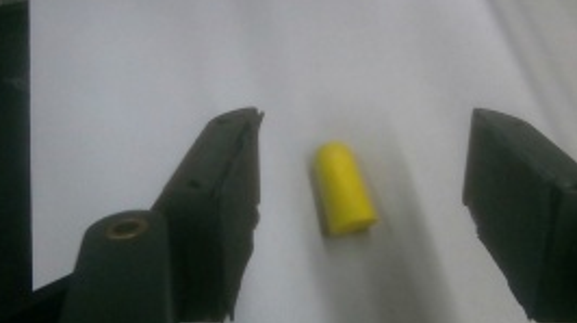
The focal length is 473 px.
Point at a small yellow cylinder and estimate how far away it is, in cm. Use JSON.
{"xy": [345, 185], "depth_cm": 12.3}
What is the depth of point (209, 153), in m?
0.080
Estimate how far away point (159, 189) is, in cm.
13.5
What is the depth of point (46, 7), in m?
0.158
